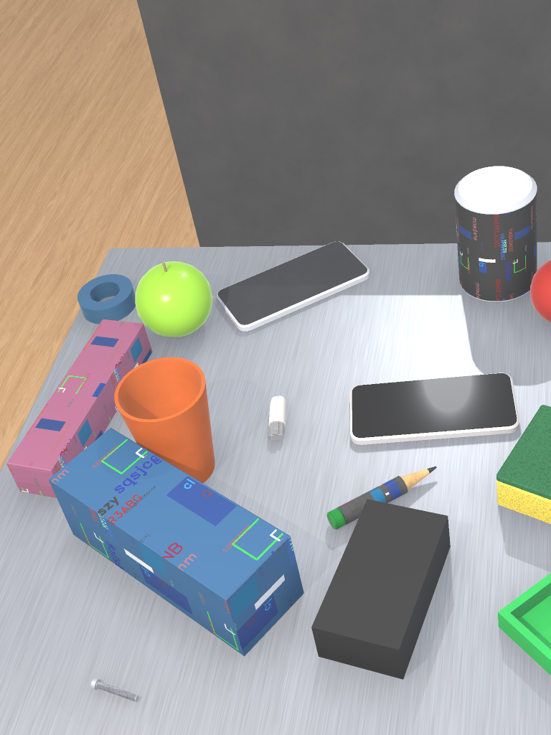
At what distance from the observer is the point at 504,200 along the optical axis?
965mm

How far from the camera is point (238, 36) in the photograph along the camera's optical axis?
1311 mm

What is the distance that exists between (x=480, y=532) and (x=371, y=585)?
0.114m

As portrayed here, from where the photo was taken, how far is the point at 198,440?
0.884 meters

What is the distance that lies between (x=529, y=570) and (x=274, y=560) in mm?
193

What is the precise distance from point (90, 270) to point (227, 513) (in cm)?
165.4

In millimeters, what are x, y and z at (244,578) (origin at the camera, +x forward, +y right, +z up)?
(753, -22, -147)

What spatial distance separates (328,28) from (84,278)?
1199 millimetres

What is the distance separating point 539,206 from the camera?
1.394m

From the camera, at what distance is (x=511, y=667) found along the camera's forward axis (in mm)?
748

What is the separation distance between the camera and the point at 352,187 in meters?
1.429

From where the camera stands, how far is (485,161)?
1363mm

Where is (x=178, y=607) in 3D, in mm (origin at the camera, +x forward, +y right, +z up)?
(826, -74, -183)

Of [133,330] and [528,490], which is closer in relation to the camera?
[528,490]

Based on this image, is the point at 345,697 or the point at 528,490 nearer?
the point at 345,697

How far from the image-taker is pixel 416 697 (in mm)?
744

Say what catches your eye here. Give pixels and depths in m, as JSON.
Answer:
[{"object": "cup", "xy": [165, 398], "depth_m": 0.923}, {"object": "can", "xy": [496, 232], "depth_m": 0.973}]

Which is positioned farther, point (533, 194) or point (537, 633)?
point (533, 194)
